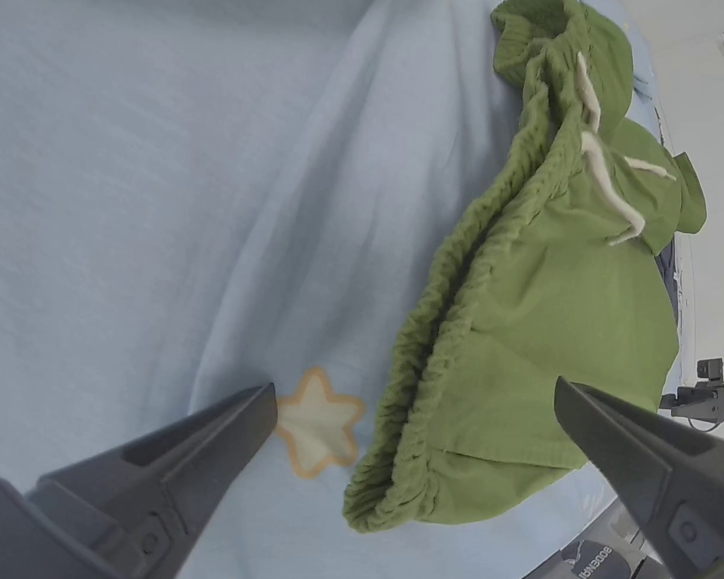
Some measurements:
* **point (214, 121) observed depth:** 8.4cm.
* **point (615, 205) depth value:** 12.8cm.
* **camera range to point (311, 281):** 10.2cm.
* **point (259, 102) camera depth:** 9.0cm.
